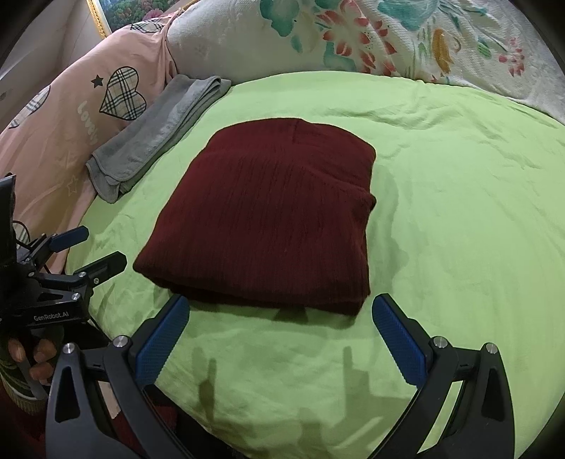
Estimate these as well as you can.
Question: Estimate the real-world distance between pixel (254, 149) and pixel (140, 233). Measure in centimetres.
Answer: 23.6 cm

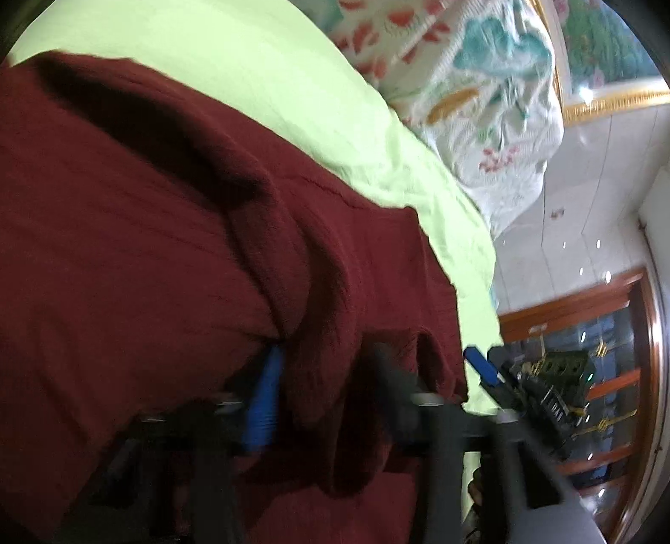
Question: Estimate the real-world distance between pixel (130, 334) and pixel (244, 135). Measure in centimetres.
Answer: 11.6 cm

